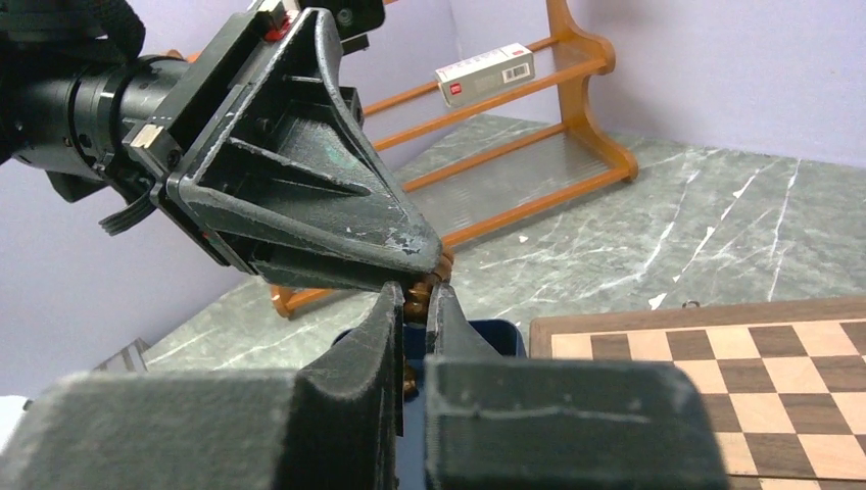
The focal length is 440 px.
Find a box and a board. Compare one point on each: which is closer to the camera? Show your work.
Box: at (500, 68), depth ~ 52.4 cm
Board: at (774, 370), depth ~ 32.5 cm
Compare the depths: 32.5 < 52.4
Answer: board
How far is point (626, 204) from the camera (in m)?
0.554
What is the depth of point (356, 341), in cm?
9.7
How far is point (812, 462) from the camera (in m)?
0.276
